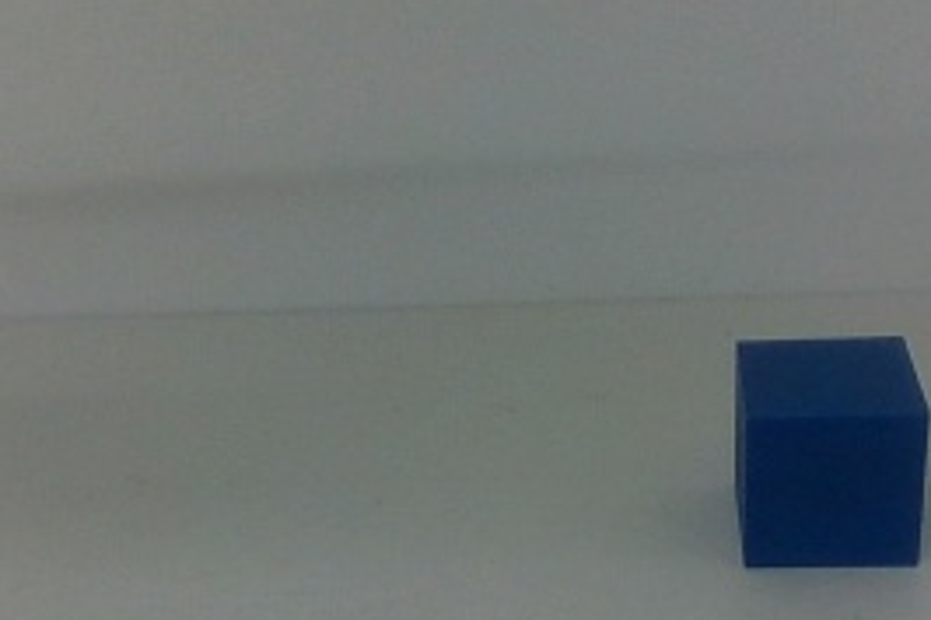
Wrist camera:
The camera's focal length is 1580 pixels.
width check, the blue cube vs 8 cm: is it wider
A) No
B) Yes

A

